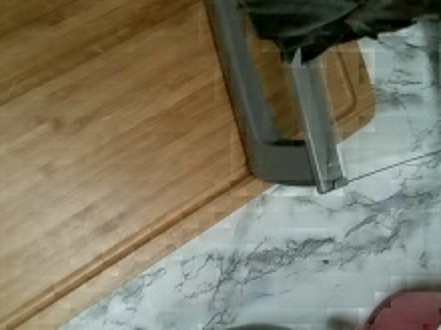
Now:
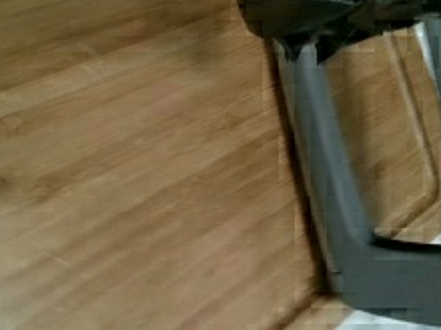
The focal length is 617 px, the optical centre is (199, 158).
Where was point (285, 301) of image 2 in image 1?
[224, 178]
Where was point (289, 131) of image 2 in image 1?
[229, 78]
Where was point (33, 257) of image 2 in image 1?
[75, 157]
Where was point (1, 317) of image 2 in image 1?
[61, 184]
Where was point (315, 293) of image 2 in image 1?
[247, 173]
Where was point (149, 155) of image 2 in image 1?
[135, 101]
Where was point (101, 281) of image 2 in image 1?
[111, 168]
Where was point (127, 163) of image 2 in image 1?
[122, 107]
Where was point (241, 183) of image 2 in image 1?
[194, 112]
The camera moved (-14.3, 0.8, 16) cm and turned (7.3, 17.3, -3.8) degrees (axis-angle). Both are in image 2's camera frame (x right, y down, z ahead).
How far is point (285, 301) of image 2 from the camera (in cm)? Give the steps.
Same point in image 1: (224, 178)
Lens distortion: small
Corrected for the turn = (224, 178) rotated by (-7.3, -17.3, 3.8) degrees = (29, 255)
Parallax in x = 29 − 285 = -256 px
Pixels from centre = 29 − 199 = -170 px
Depth = (focal length × move right − pixels from centre × move ahead) / parallax = (617 × (-14.3) − (-170) × 16) / (-256) = (-8823.1 − (-2720)) / (-256) = -6103.1 / (-256) = 23.8 cm
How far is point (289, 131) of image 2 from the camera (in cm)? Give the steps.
Same point in image 1: (229, 78)
Lens distortion: small
Corrected for the turn = (229, 78) rotated by (-7.3, -17.3, 3.8) degrees = (42, 152)
Parallax in x = 42 − 289 = -247 px
Pixels from centre = 42 − 199 = -157 px
Depth = (focal length × move right − pixels from centre × move ahead) / parallax = (617 × (-14.3) − (-157) × 16) / (-247) = (-8823.1 − (-2512)) / (-247) = -6311.1 / (-247) = 25.6 cm
